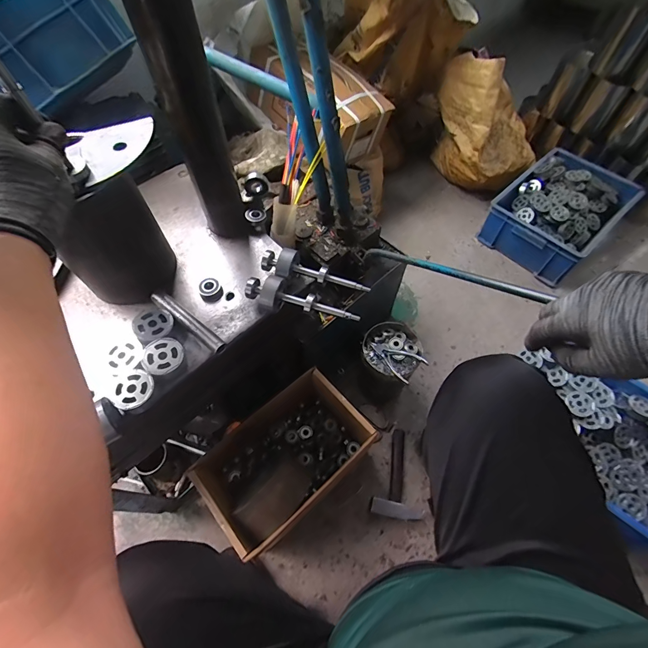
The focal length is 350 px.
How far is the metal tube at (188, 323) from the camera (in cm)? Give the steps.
Endpoints: (155, 293), (222, 350)
True size ~ 12.5 cm
Size in the image = sqrt((222 - 155)**2 + (350 - 293)**2) = 88 px
Distance = focal length * true size / size in the image = 350 * 12.5 / 88 = 49.7 cm
